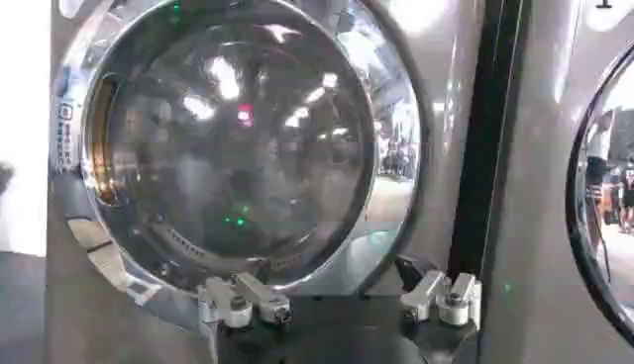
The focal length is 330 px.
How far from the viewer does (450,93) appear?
526mm

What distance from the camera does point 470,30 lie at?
20.07 inches

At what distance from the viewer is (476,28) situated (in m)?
0.510

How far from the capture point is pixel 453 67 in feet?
1.699

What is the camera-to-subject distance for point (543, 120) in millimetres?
481

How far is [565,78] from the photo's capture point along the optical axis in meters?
0.467

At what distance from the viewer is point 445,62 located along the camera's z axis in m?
0.516
